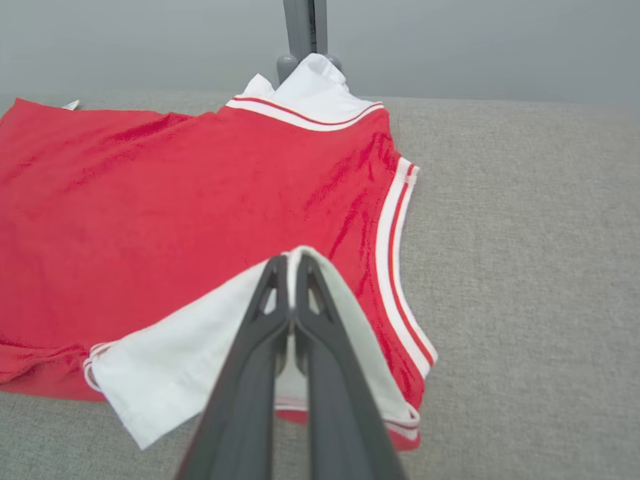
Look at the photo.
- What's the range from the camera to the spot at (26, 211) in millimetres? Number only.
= 286
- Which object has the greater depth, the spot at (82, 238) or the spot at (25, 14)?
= spot at (25, 14)
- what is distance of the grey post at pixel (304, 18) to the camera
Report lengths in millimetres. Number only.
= 553
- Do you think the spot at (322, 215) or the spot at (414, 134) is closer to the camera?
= spot at (322, 215)
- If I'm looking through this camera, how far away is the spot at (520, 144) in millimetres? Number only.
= 307
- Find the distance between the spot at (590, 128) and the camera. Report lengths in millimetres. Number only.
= 319
